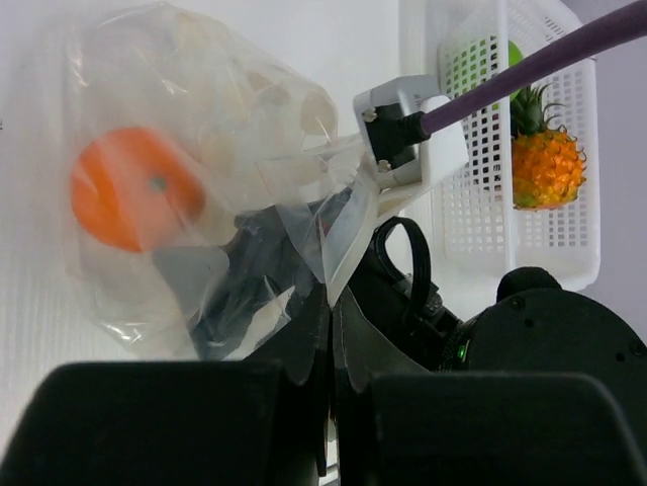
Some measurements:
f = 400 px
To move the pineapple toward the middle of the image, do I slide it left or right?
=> left
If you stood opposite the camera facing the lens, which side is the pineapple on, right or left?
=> left
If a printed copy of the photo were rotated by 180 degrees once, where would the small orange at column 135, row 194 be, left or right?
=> right
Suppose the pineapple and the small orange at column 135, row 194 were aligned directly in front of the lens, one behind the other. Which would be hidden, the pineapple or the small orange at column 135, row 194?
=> the pineapple
